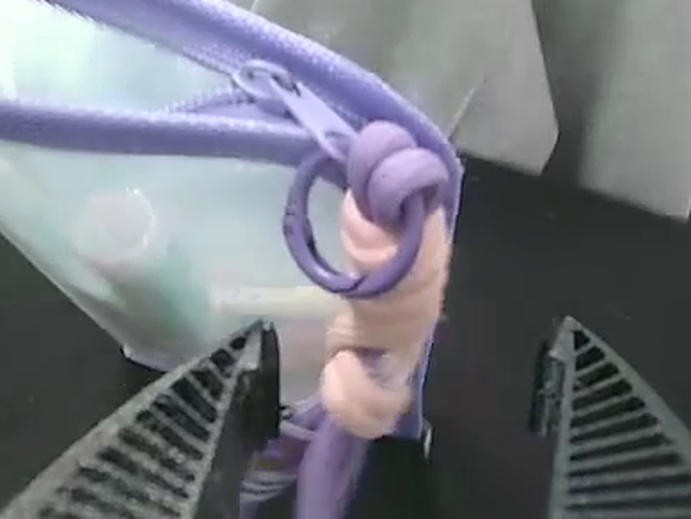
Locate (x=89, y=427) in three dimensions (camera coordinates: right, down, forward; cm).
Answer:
(-9.4, 6.1, 30.0)

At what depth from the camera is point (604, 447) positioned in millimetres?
101

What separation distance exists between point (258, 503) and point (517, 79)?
1.185 feet

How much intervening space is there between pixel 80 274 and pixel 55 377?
116 mm

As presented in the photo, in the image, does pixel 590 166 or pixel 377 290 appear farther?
pixel 590 166

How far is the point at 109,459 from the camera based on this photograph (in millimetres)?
101

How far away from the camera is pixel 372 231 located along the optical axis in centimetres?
12.8

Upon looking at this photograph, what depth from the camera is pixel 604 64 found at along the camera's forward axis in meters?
0.584

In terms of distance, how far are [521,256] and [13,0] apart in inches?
11.15

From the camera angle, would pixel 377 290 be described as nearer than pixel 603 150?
Yes

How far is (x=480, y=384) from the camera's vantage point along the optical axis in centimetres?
32.7

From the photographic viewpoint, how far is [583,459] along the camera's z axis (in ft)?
0.325

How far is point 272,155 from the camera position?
13.4 centimetres

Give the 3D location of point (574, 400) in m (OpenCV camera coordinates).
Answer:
(0.031, 0.019, 0.110)

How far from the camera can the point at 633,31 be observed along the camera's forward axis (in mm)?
565

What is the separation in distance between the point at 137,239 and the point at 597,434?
0.130 metres

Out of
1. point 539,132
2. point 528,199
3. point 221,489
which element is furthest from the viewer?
point 539,132

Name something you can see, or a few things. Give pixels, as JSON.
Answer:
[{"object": "zip cord", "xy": [379, 306]}]
